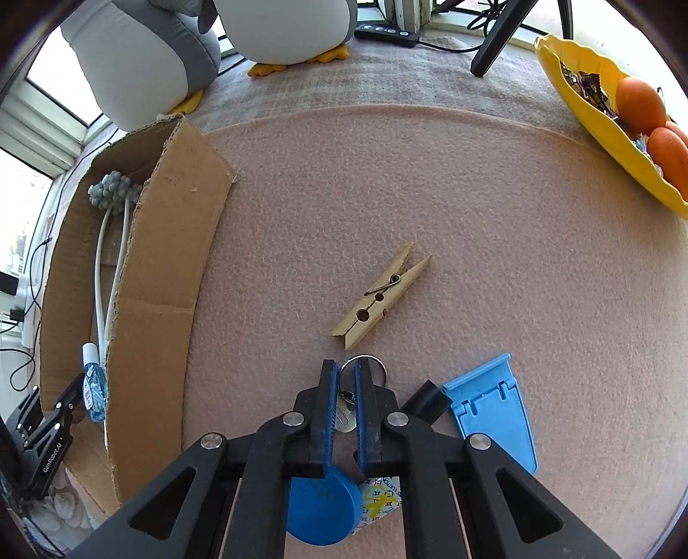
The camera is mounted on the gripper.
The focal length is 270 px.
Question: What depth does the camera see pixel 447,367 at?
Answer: 11.9 cm

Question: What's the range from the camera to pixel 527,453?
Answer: 9.9 cm

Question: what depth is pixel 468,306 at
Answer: 12.2 cm

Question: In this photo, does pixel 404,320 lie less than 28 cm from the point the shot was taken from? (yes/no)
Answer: Yes

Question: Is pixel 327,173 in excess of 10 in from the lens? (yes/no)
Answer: No

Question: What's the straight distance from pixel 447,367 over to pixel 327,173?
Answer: 12.8 cm

